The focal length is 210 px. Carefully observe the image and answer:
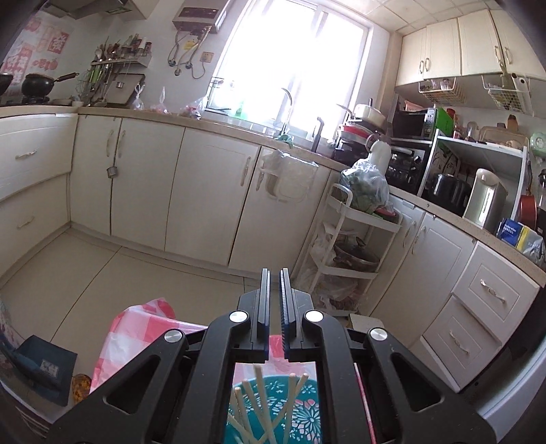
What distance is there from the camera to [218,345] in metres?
0.062

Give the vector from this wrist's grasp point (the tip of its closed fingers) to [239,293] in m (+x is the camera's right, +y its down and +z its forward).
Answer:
(-0.169, 0.348, 0.935)

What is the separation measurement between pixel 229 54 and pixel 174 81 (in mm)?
458

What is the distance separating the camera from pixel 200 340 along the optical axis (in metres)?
0.071

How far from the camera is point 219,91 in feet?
4.246

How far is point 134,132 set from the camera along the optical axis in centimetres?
79.6

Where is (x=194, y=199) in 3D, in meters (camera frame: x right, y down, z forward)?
(-0.377, -0.107, 0.970)

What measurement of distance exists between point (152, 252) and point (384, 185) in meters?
1.229

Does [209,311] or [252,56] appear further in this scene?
[252,56]

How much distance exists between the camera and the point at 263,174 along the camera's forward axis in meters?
0.960

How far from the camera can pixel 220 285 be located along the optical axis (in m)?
1.078

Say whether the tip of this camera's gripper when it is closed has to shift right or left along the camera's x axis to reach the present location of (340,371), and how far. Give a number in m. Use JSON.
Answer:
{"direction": "right", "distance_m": 0.021}

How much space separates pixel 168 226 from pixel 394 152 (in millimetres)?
1508

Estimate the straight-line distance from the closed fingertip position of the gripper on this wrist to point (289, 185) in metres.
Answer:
0.769

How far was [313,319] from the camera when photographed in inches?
2.92

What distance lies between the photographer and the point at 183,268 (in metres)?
1.087

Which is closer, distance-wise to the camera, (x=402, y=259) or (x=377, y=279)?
(x=402, y=259)

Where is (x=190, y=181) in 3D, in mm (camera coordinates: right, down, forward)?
(-385, -194, 935)

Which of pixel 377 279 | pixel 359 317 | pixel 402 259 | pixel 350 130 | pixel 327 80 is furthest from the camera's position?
pixel 327 80

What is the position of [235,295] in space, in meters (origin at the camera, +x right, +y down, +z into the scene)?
(-0.187, 0.386, 1.039)

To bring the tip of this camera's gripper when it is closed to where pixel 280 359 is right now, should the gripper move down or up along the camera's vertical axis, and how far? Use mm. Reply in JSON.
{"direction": "down", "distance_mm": 206}

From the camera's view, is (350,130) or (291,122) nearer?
(350,130)

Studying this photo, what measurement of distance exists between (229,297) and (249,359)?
3.353 ft

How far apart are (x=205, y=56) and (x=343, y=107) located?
1.078 metres

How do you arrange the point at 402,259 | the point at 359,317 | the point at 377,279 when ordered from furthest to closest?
the point at 377,279 → the point at 402,259 → the point at 359,317

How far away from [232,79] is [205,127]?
2.459ft

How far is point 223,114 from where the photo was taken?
131.9cm
